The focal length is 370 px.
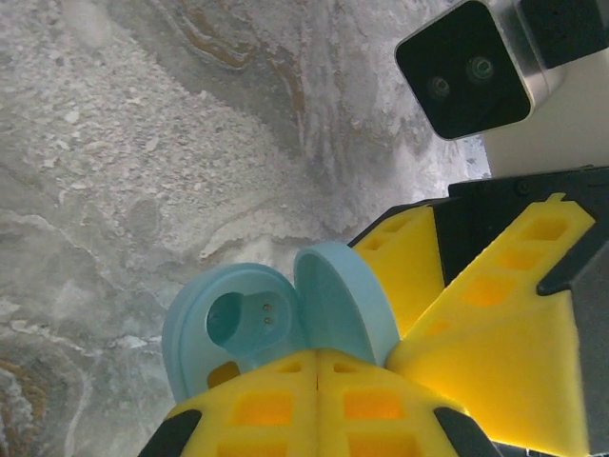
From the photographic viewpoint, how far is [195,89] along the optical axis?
0.129m

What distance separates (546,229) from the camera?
0.094 m

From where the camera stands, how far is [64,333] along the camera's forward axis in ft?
0.299

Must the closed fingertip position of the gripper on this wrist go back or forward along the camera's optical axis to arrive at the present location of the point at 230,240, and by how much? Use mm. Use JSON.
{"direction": "forward", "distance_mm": 47}

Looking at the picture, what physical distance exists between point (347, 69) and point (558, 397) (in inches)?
8.02

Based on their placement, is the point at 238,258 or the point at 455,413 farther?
the point at 238,258

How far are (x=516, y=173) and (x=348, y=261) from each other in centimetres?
10.0

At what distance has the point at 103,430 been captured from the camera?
0.098 metres

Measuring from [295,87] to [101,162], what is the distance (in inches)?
4.15

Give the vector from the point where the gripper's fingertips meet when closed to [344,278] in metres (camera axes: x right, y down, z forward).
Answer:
(0.007, -0.024, -0.010)

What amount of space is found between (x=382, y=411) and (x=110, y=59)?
11.3 centimetres

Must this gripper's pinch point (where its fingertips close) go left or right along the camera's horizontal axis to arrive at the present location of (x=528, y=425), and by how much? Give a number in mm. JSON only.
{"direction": "right", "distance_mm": 42}

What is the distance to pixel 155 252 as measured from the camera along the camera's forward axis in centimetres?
11.3

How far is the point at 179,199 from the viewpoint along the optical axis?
0.121 m

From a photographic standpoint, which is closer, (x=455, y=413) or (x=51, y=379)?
(x=455, y=413)

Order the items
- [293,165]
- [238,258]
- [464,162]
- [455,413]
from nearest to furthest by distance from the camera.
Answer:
[455,413] < [238,258] < [293,165] < [464,162]

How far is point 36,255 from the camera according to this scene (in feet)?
0.286

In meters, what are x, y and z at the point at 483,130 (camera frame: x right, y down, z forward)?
(0.062, -0.035, 0.132)

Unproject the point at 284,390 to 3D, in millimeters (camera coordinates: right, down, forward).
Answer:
(-5, 30, 70)

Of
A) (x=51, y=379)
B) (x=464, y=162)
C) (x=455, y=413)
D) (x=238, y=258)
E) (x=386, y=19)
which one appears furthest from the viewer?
(x=464, y=162)

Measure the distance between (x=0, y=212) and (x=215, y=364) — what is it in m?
0.060

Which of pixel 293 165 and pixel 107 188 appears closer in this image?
pixel 107 188

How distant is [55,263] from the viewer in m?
0.090

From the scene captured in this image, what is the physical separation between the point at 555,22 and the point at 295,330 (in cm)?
11.6

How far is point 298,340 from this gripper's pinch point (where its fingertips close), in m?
0.016

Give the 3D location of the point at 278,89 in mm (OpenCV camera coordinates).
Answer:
(-14, -63, 168)

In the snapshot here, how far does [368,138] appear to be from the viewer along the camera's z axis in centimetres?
24.8
